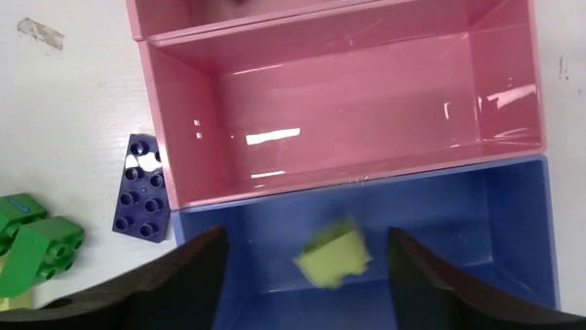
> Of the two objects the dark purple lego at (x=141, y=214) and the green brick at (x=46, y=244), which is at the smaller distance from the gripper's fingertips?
dark purple lego
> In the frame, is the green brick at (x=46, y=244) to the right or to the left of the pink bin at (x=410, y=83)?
left
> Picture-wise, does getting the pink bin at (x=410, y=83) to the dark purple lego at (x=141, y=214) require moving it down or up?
down
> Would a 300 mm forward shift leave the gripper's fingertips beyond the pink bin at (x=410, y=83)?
yes
